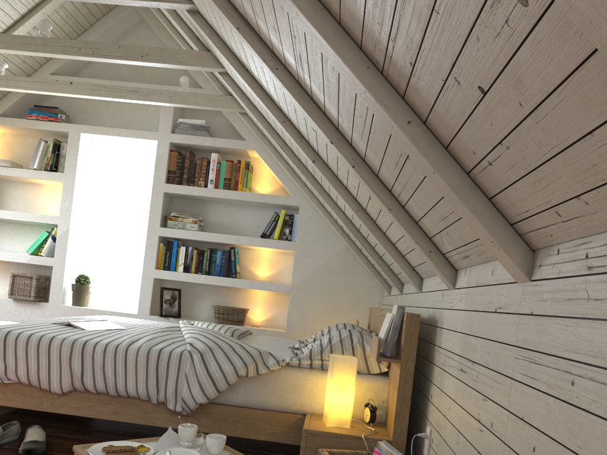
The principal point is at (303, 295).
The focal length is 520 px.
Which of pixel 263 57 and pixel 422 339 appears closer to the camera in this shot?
pixel 263 57

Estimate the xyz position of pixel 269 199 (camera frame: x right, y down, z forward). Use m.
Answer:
(-0.25, -0.71, 3.89)

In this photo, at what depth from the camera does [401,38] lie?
805mm

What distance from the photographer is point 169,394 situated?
6.53 ft

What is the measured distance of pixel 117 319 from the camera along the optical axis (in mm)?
3164

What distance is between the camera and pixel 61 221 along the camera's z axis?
13.1 feet

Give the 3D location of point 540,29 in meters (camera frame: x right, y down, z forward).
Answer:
(0.24, -0.27, 0.53)

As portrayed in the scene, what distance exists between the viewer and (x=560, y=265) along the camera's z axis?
0.83m

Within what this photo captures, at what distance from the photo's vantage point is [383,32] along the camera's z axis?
841mm

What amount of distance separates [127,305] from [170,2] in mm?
2516

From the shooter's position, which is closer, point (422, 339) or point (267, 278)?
point (422, 339)

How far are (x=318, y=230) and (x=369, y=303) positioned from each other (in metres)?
0.66

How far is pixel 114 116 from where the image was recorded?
13.7 ft

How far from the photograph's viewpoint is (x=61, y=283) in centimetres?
398

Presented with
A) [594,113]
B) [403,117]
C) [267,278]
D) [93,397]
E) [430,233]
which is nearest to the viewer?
[594,113]

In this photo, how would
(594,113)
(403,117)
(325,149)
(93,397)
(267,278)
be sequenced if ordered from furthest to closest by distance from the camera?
(267,278), (93,397), (325,149), (403,117), (594,113)

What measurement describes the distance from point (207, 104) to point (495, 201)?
9.32 ft

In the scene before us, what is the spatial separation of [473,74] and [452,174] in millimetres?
274

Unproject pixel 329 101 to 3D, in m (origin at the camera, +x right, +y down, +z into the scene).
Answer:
(0.07, -0.53, 1.43)

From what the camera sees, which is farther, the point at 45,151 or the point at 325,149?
the point at 45,151

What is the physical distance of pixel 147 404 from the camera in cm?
209

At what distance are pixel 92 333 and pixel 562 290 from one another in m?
1.96

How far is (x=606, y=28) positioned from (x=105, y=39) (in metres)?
4.47
